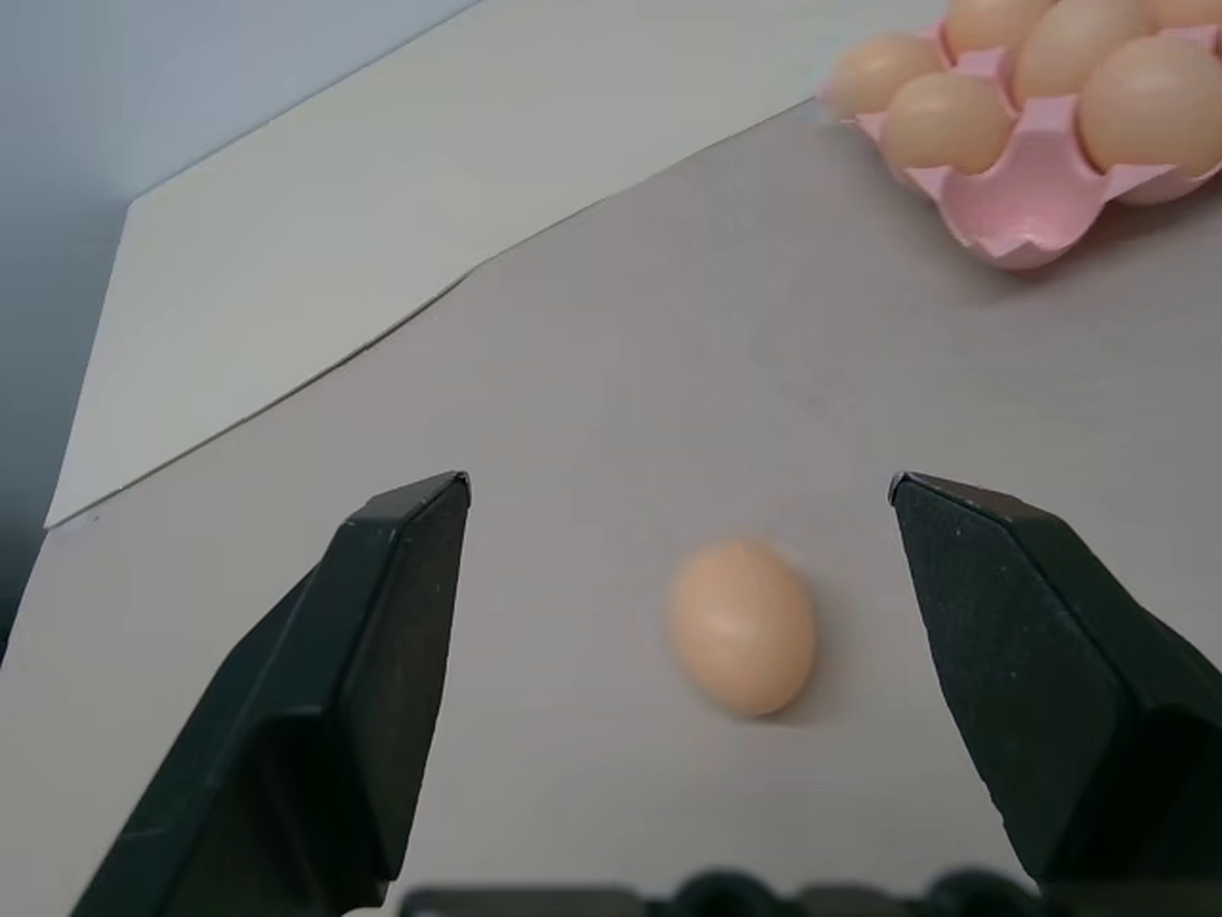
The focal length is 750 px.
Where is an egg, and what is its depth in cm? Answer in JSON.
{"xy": [745, 625], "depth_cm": 18.6}
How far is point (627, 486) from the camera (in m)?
0.266
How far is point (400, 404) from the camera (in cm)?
34.3
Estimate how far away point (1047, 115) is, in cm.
25.2
